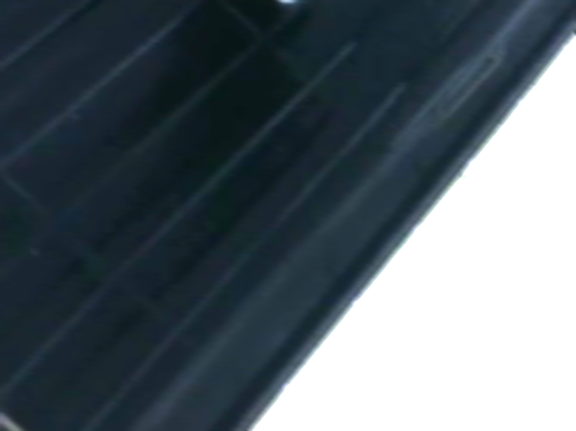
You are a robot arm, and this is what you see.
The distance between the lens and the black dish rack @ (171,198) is 384 millimetres.
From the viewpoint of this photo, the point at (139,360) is 360 millimetres away.
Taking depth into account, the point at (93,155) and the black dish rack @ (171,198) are 35 millimetres apart.
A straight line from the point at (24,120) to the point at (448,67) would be 189 millimetres long.
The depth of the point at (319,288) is 389 millimetres.
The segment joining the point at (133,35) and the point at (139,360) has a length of 140 millimetres.
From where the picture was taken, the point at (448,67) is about 438 millimetres away.
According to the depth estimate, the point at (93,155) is 385 millimetres from the camera.
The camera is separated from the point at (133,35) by 410 millimetres.
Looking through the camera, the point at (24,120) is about 381 millimetres away.
